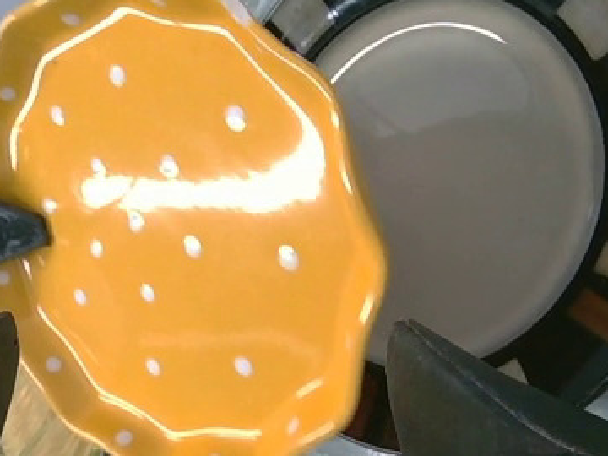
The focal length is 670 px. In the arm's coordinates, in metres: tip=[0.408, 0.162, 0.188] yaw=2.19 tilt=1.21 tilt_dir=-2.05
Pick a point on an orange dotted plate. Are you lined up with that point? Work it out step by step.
Orange dotted plate: at (198, 304)
Spot straight below the gripper: (520, 328)
Gap right in the image ≈ -0.082 m
Gap up in the image ≈ 0.008 m
Image right, in the arm's axes = (cos(yaw), sin(yaw)) = (cos(2.19), sin(2.19)) = (-0.580, 0.814)
Image up, in the arm's axes = (-sin(yaw), cos(yaw)) = (-0.814, -0.580)
Move = gap right × image right + gap up × image up = -0.082 × (-0.580, 0.814) + 0.008 × (-0.814, -0.580) = (0.041, -0.071) m
Target = tip + move = (0.408, 0.162) + (0.041, -0.071) = (0.449, 0.091) m
Distance to move = √(0.041² + (-0.071)²) = 0.082 m
Lined up (within 0.02 m)? 0.082 ≥ 0.02, so no
